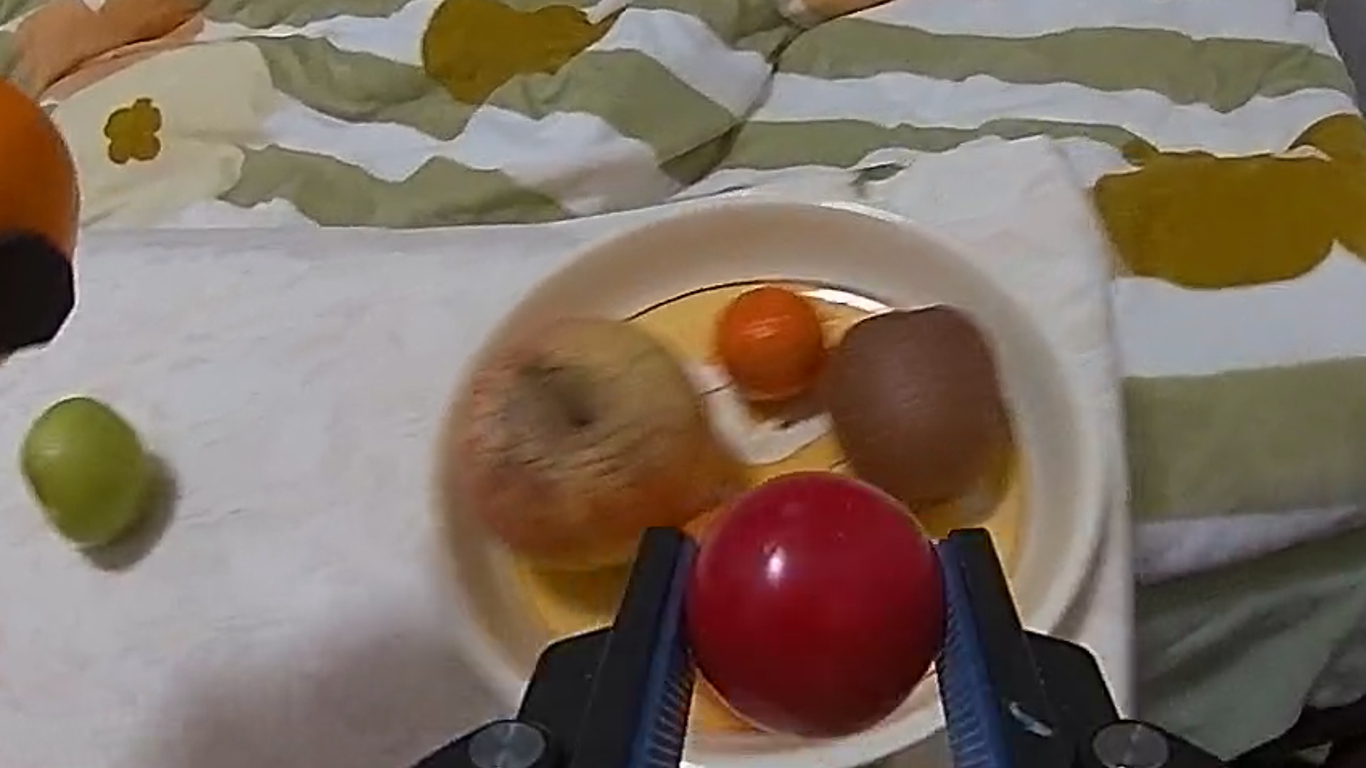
**Question:** Need the closer of the cream plate located at (864, 255) and the apple located at (819, 604) to the camera.
**Answer:** the apple

**Question:** Is the apple located at (819, 604)'s width under 4 cm?
**Answer:** yes

